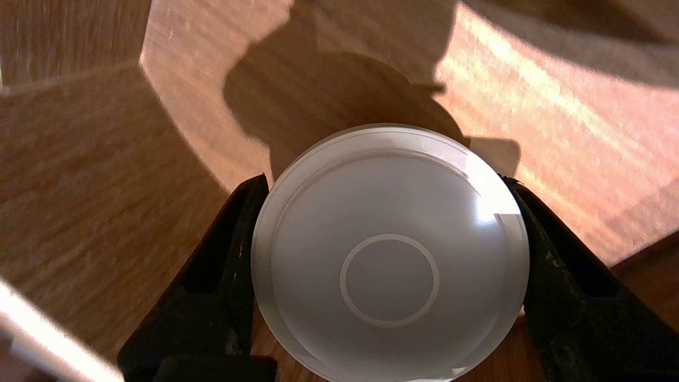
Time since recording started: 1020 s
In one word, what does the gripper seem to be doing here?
Grasping
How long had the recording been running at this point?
1020 seconds
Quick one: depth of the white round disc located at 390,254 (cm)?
8.2 cm
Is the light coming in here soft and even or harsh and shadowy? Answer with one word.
Harsh
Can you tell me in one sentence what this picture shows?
A pale, round, lid-like object with a ring at its centre sits between the black fingers of a gripper, above brown wood-look surfaces crossed by shadows.
